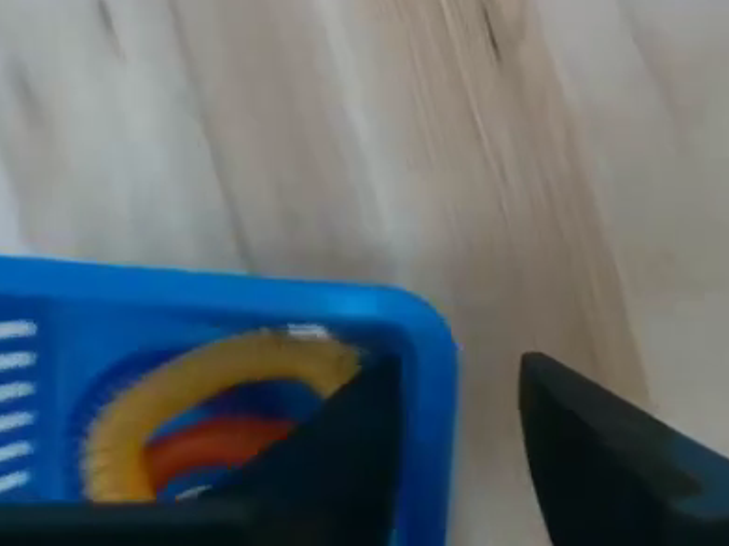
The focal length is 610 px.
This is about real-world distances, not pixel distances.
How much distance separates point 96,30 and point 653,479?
0.152 m

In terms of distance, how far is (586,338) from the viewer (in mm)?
123

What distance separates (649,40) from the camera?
11.8 centimetres

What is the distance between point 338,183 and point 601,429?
0.082m

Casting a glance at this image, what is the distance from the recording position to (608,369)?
122 millimetres

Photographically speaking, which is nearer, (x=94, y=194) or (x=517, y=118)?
(x=517, y=118)

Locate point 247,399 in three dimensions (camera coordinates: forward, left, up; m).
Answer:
(0.131, 0.025, -0.027)

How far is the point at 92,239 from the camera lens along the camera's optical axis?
5.95 inches

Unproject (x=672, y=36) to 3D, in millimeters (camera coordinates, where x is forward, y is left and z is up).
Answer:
(117, -62, 48)

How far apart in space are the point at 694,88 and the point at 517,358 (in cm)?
6.6

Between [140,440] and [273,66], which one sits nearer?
[140,440]

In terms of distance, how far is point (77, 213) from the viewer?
0.152 metres

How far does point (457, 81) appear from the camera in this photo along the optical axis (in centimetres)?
12.8

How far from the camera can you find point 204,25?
14.2cm

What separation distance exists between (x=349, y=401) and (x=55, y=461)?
0.334 feet

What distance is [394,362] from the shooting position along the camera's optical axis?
0.330ft

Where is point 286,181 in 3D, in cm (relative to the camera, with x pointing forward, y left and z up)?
(13.8, 1.7, 2.1)

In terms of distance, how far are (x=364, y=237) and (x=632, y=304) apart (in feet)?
0.193

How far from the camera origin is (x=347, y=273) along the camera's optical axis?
0.445 feet

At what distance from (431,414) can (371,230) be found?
6.3 cm

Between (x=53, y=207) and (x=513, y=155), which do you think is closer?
(x=513, y=155)
